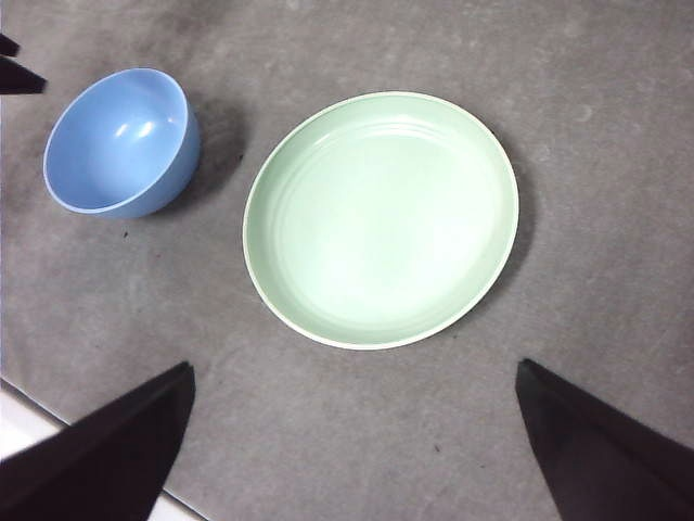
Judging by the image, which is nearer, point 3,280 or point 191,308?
point 191,308

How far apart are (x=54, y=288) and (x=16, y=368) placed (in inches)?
2.85

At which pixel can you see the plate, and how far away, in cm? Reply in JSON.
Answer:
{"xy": [380, 217], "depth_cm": 36.9}

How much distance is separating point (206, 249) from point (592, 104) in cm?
32.0

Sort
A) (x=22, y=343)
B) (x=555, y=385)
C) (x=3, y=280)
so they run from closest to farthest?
(x=555, y=385) → (x=22, y=343) → (x=3, y=280)

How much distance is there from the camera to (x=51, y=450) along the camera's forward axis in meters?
0.081

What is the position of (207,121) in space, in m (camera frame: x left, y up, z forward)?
(0.138, 0.128, 0.456)

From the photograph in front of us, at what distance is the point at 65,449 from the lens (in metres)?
0.081

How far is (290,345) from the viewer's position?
0.358 metres

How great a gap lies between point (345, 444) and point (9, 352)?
309 mm

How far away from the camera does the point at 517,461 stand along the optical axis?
0.966ft

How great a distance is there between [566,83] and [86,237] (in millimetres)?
426

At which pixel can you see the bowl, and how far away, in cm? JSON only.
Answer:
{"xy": [120, 142], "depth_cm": 45.3}

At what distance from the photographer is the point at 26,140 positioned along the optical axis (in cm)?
51.1

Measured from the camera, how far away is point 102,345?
0.398 metres

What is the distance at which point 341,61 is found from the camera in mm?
439

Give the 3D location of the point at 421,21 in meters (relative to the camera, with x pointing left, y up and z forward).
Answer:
(-0.058, 0.210, 0.433)

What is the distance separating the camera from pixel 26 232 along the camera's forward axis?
0.464 m

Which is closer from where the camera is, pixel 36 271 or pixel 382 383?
pixel 382 383
